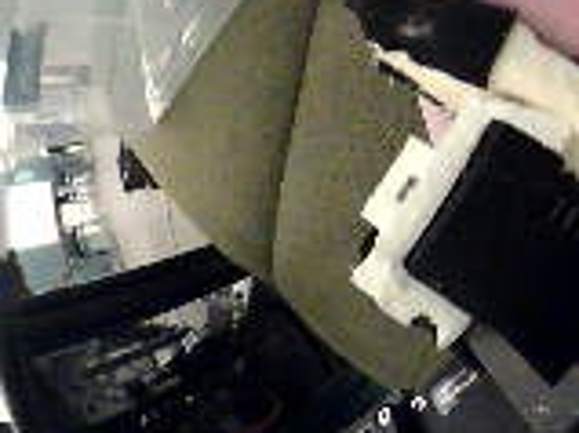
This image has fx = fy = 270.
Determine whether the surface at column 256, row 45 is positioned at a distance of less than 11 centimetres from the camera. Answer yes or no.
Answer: no
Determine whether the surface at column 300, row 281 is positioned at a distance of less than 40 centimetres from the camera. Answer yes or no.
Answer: yes
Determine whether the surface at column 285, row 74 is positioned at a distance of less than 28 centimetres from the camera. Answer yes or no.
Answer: yes
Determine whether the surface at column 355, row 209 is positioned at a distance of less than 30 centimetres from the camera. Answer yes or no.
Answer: yes
